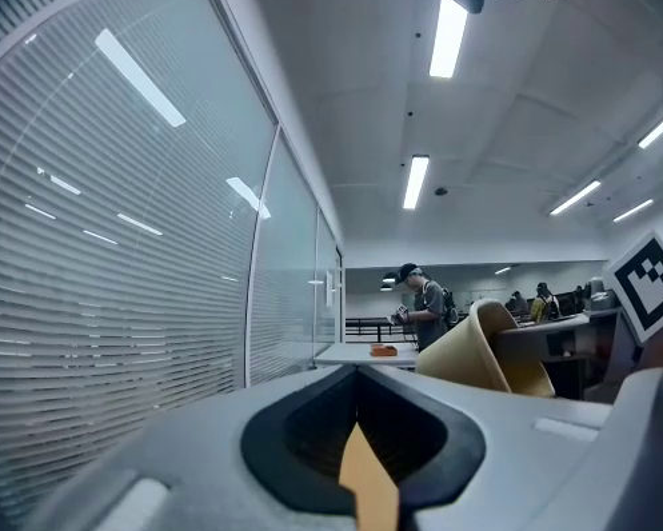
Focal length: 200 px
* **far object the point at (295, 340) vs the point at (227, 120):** the point at (295, 340)
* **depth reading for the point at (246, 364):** 34 inches
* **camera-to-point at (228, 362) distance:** 30 inches
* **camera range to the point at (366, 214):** 179 inches
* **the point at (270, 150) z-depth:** 46 inches
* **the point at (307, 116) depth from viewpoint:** 73 inches
